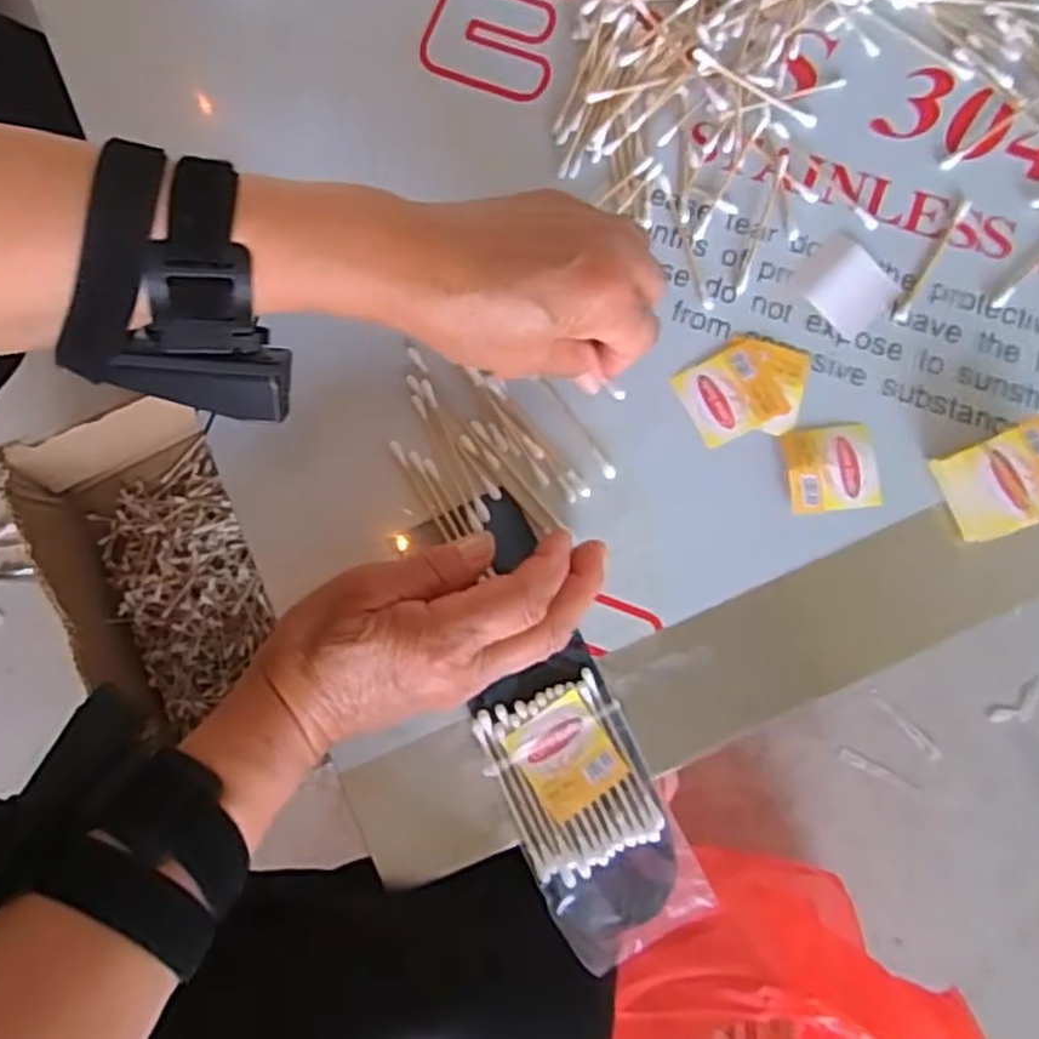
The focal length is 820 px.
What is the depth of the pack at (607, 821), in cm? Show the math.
Endpoints: (515, 699), (642, 950)
True size: about 12.2 cm
Apparent size = sqrt((642 - 515)^2 + (950 - 699)^2) = 281 px
Depth = focal length * true size / apparent size = 820 * 12.2 / 281 = 35.6 cm
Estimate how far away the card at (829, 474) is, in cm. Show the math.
Endpoints: (783, 468), (878, 468)
True size: about 4.5 cm
Apparent size = 878 - 783 = 95 px
Depth = focal length * true size / apparent size = 820 * 4.5 / 95 = 38.8 cm
